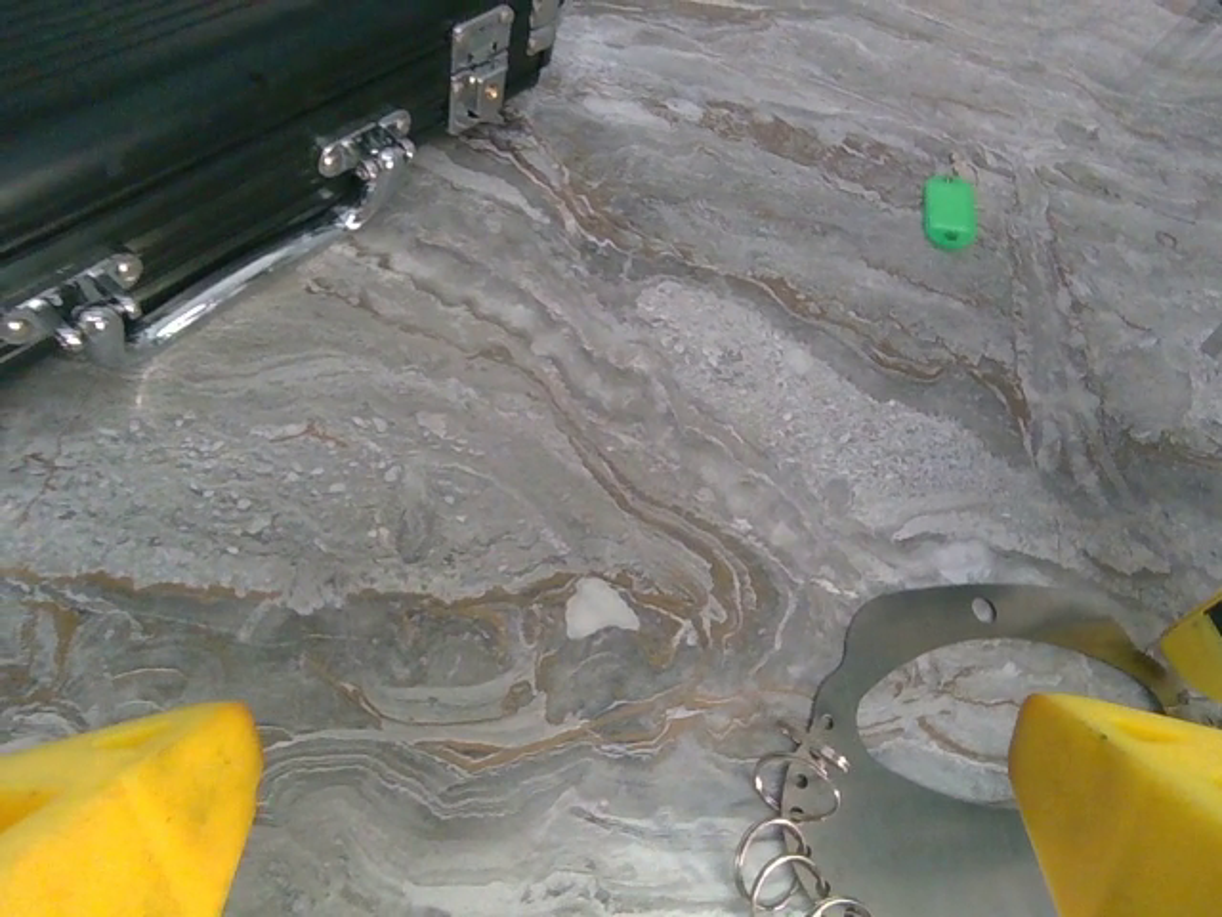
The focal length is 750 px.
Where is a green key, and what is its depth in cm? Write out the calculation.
Location: (948, 195)
Edges: (925, 213), (974, 213)
Span in the image = 974 - 925 = 49 px
Real span ~ 2.4 cm
Distance = focal length * real span / span in the image = 750 * 2.4 / 49 = 36.7 cm
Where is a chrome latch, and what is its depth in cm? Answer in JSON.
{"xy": [478, 39], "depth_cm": 24.2}
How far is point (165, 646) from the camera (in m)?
0.184
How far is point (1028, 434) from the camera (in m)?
0.297
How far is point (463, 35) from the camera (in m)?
0.234
